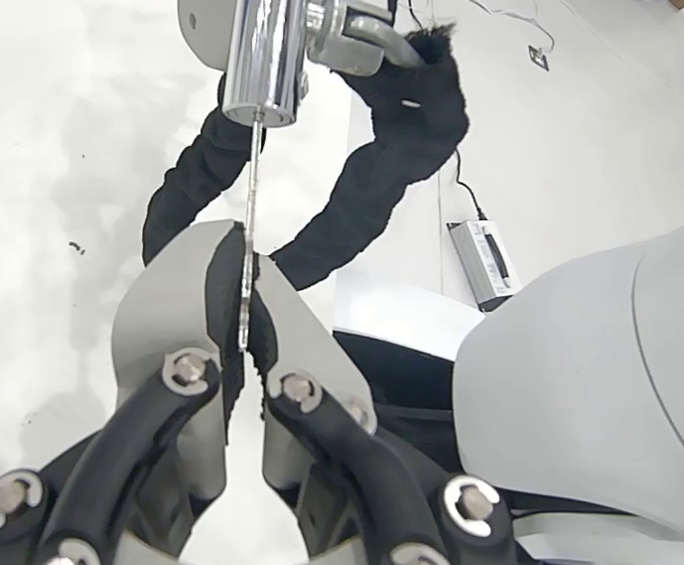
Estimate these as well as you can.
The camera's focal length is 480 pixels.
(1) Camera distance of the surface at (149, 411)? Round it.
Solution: 3 inches
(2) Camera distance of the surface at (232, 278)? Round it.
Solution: 5 inches
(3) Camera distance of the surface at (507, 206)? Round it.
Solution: 72 inches
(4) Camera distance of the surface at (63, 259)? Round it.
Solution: 11 inches
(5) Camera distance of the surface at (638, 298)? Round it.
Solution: 13 inches
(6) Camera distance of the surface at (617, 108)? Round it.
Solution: 109 inches
